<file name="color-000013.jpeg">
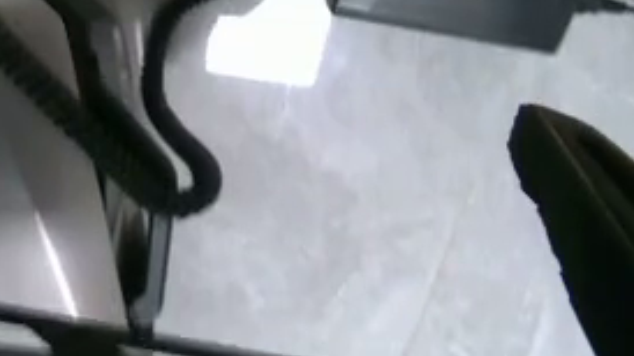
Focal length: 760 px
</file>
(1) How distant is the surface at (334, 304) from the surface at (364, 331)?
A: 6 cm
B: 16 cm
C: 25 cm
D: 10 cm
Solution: A
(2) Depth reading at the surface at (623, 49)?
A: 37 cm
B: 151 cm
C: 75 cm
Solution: C
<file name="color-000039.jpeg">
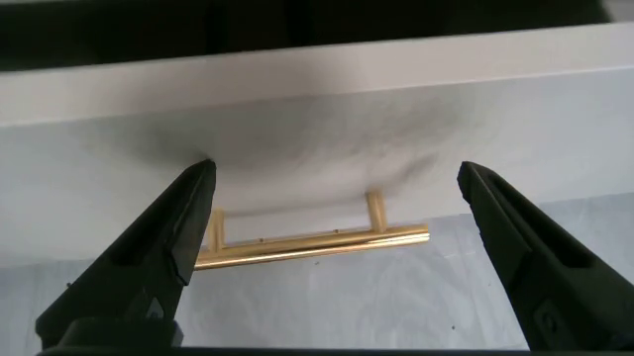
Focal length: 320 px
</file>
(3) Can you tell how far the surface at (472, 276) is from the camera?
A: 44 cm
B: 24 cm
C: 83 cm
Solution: A
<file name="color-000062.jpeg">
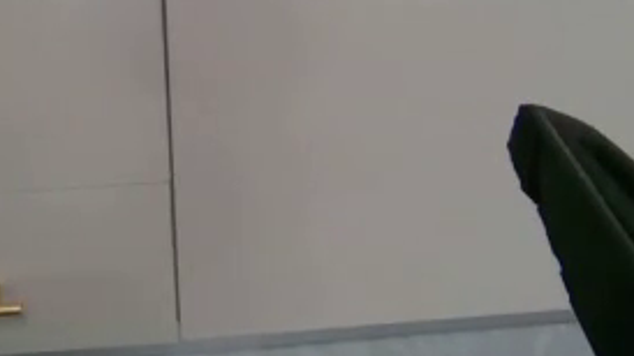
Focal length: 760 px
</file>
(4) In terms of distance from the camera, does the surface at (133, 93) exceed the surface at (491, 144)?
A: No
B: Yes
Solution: A
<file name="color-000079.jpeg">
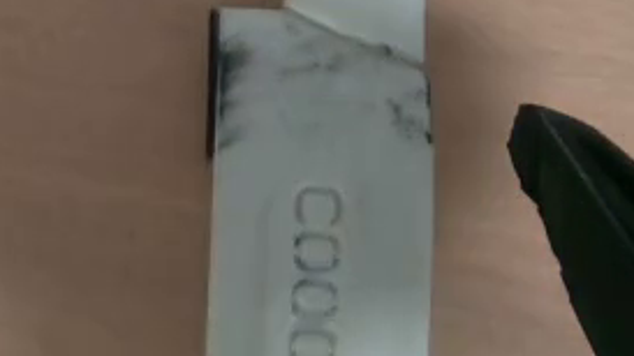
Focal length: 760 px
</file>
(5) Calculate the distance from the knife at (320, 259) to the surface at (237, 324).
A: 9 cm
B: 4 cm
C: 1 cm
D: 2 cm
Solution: D
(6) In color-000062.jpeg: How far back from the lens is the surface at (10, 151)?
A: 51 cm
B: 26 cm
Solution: A
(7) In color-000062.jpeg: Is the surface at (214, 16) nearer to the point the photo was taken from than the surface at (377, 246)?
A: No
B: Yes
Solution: B
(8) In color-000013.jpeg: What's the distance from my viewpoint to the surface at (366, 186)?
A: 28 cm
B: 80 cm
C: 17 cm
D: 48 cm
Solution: B
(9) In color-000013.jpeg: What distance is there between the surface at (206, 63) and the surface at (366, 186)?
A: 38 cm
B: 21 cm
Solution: B
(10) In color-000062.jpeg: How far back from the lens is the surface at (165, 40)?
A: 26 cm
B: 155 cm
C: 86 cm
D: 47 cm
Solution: D
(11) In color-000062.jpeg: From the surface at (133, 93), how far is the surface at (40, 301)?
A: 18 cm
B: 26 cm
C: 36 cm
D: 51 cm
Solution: B
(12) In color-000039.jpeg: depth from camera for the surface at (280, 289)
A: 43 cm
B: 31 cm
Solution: A
